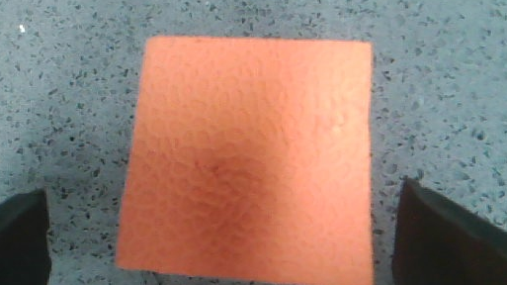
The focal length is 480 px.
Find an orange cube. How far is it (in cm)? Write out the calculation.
Position in the image: (248, 180)
Edges: (243, 278), (263, 39)
Size in pixels = √((263 − 243)² + (278 − 39)²) = 240 px
Physical size ≈ 5.8 cm
Distance = focal length × physical size ÷ size in pixels = 480 × 5.8 ÷ 240 = 11.6 cm
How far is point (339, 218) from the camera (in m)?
0.110
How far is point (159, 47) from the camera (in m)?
0.128
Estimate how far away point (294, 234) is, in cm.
11.0
